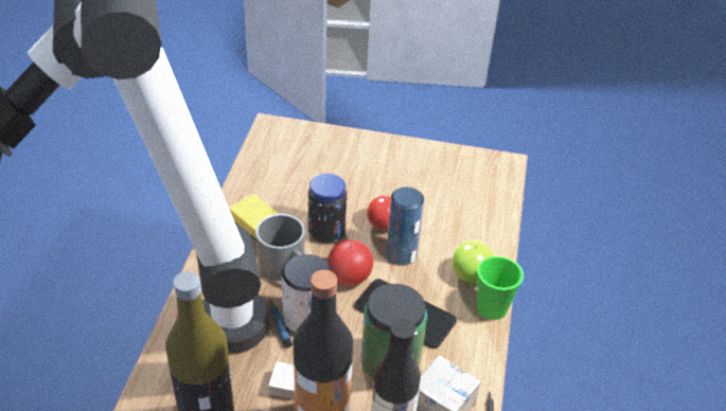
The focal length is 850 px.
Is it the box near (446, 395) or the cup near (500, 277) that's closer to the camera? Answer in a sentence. Of the box near (446, 395) and the cup near (500, 277), nearest the camera position is the box.
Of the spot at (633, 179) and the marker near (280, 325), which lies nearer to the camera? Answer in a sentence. Between the spot at (633, 179) and the marker near (280, 325), the lens is nearest to the marker near (280, 325).
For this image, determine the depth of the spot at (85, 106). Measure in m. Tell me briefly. The camera depth at the spot at (85, 106) is 2.81m.
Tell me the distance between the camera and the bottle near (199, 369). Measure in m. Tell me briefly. The bottle near (199, 369) sits 1.03m from the camera.
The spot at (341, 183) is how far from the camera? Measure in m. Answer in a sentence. The range from the camera to the spot at (341, 183) is 1.39m.
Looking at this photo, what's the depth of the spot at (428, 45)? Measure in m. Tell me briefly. The depth of the spot at (428, 45) is 2.87m.
